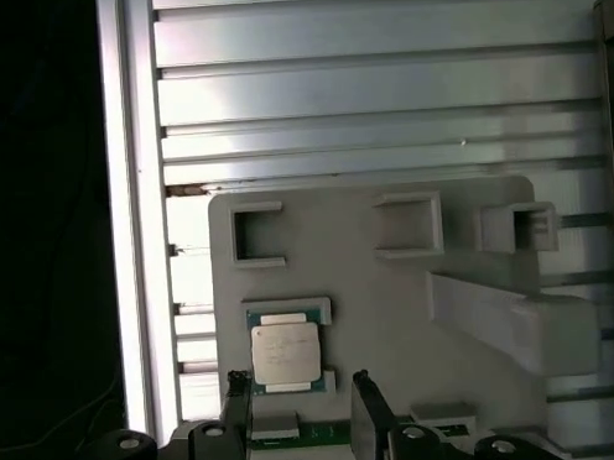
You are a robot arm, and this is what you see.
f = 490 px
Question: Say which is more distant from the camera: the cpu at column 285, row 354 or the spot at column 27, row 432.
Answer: The spot at column 27, row 432.

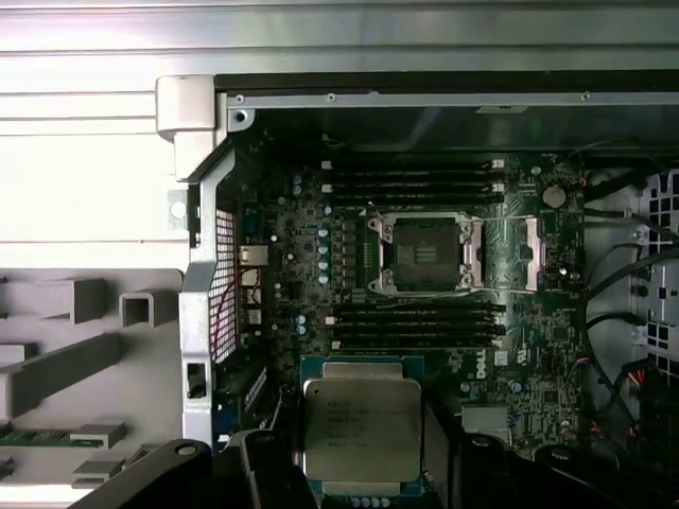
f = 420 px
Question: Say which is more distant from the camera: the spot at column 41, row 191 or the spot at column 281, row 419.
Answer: The spot at column 41, row 191.

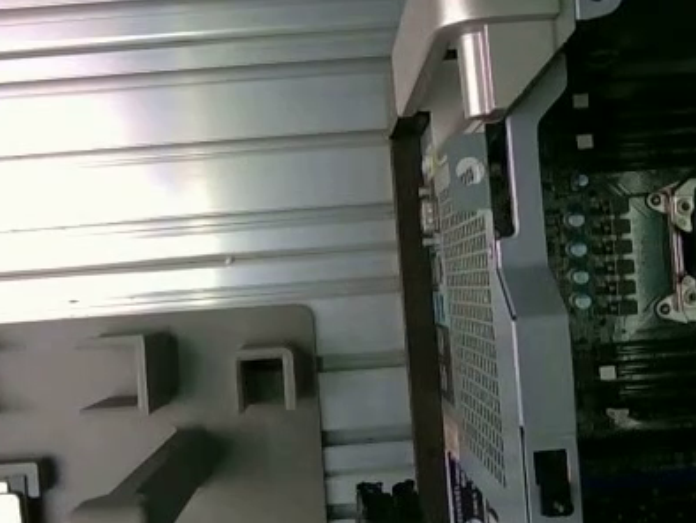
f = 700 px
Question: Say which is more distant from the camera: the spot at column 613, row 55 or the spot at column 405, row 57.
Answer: The spot at column 613, row 55.

